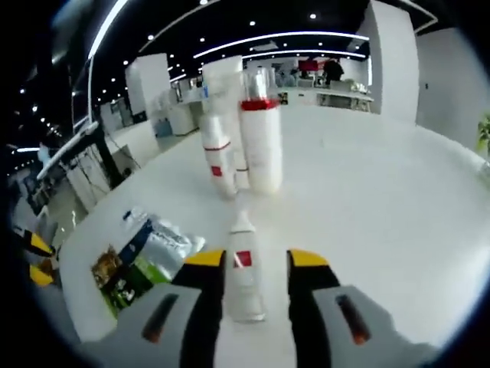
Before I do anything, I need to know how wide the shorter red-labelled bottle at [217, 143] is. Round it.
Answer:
3 centimetres
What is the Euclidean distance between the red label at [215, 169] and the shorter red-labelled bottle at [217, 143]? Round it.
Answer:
3 centimetres
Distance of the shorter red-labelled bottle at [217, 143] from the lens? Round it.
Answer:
17 centimetres
